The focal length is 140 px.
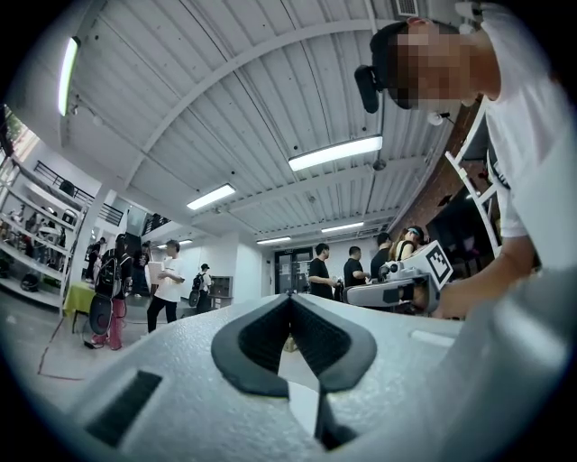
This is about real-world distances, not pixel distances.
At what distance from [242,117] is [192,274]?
202.06 inches

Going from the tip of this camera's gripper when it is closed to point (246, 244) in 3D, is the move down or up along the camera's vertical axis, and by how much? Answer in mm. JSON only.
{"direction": "down", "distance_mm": 441}

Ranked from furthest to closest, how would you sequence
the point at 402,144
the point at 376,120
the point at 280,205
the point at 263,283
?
the point at 263,283, the point at 280,205, the point at 402,144, the point at 376,120

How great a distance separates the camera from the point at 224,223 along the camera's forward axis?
3.962 metres

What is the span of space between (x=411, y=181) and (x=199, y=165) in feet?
14.606

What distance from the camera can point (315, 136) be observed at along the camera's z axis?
170.2 cm

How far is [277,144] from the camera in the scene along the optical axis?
181.4 centimetres

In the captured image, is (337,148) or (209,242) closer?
(337,148)

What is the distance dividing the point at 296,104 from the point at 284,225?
11.058 feet

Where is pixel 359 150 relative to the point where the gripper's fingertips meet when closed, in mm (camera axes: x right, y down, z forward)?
(867, -1041, 1335)

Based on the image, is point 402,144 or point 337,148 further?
point 402,144

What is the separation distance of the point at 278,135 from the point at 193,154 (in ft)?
4.600

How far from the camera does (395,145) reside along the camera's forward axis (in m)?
1.712

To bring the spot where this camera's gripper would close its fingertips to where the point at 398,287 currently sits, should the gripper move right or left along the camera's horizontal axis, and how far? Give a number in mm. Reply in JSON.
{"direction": "right", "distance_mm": 154}

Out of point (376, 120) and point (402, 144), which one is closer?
point (376, 120)

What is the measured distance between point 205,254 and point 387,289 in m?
5.279

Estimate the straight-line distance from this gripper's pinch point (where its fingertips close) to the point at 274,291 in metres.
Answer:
5.163

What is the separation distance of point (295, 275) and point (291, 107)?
464.5 centimetres

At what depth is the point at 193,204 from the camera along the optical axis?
7.414 feet

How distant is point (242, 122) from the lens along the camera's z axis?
1.451m

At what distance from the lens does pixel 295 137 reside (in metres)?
1.718

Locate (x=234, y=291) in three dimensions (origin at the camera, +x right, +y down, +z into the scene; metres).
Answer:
(-1.588, 1.838, 3.635)

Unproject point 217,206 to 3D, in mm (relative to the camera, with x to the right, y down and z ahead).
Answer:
(-1786, -583, 3159)

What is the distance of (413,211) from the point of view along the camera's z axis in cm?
270.3

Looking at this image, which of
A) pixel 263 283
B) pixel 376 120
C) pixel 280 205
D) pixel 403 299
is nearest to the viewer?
pixel 403 299

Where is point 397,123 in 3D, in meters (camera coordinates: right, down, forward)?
(1.566, -1.542, 1.350)

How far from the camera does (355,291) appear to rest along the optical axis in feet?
0.606
